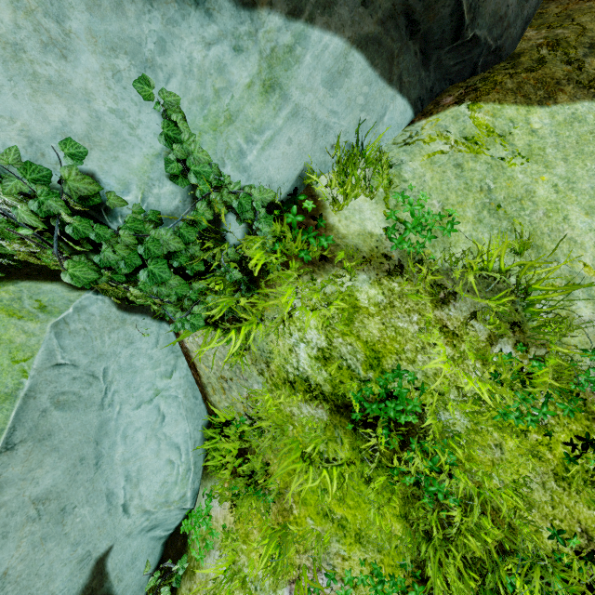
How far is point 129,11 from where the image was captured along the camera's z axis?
183cm

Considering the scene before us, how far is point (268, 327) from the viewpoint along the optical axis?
206 centimetres

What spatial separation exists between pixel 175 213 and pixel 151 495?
2.76 metres

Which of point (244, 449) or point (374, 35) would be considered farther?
point (244, 449)

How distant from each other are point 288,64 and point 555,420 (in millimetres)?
3345

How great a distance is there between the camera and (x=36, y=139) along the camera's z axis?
1675mm

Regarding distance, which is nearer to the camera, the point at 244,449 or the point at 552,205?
the point at 552,205

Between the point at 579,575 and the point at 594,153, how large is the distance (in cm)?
320

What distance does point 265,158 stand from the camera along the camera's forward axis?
2.38m

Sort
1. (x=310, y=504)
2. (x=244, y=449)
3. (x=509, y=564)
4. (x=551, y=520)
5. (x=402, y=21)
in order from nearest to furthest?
(x=509, y=564), (x=551, y=520), (x=402, y=21), (x=310, y=504), (x=244, y=449)

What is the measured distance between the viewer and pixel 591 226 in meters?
2.34

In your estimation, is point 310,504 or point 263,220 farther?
point 310,504

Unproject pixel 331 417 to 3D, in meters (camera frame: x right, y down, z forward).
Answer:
(0.32, 1.15, 2.84)

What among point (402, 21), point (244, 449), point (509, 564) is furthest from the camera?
point (244, 449)

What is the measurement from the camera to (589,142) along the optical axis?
2482mm

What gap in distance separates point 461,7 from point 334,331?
108 inches

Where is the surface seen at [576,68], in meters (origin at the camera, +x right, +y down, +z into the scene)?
(2.51, -2.06, 2.67)

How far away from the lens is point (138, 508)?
2895mm

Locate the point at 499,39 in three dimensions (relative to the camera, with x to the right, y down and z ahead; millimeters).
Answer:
(1808, -2307, 2660)

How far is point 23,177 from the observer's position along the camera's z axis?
156 cm

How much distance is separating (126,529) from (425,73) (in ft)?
16.7

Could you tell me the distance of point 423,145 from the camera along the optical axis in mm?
2652

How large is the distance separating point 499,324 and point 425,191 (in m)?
1.24
